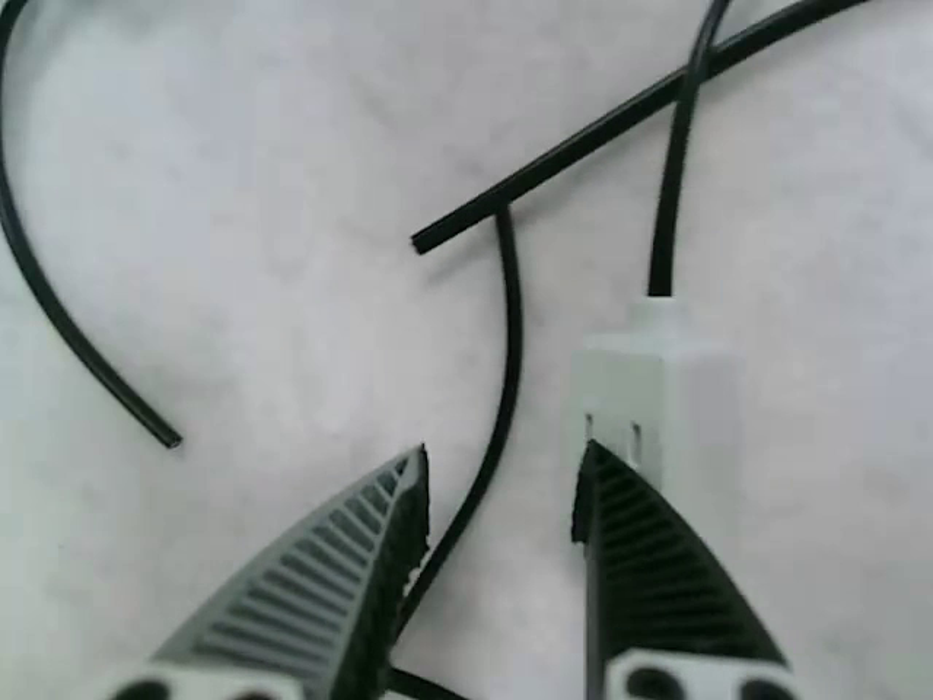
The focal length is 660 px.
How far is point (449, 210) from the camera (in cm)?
14.4
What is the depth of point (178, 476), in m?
0.16
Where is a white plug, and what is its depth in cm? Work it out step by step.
Position in the image: (652, 385)
Edge pixels: (566, 429), (739, 434)
Size in pixels = √((739 - 566)² + (434 - 429)²) = 173 px
True size ≈ 3.6 cm
Distance from the camera = focal length × true size / size in pixels = 660 × 3.6 / 173 = 13.7 cm
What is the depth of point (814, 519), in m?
0.14
